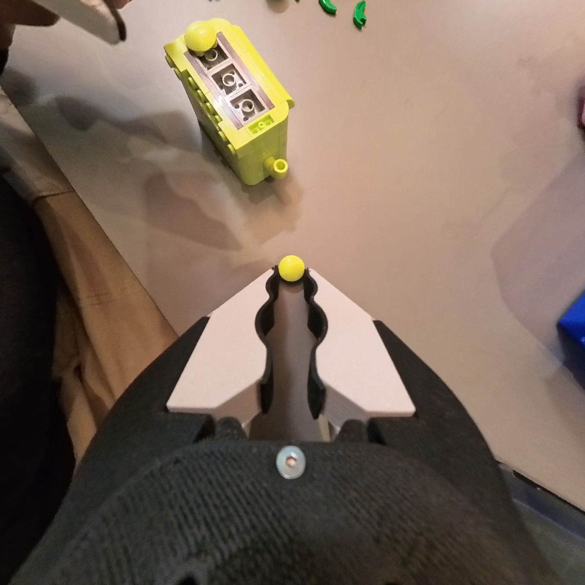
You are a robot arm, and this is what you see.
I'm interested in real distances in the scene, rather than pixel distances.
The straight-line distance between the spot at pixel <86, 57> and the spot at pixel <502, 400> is 0.350 m.
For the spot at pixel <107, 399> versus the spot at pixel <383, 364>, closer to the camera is the spot at pixel <383, 364>.
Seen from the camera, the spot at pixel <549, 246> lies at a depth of 0.166 m.
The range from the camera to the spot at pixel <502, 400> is 0.156 m.
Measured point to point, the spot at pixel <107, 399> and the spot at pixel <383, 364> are 0.202 m apart.
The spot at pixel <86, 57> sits 0.161 m from the camera.
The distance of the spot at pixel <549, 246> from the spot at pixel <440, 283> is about 0.081 m.
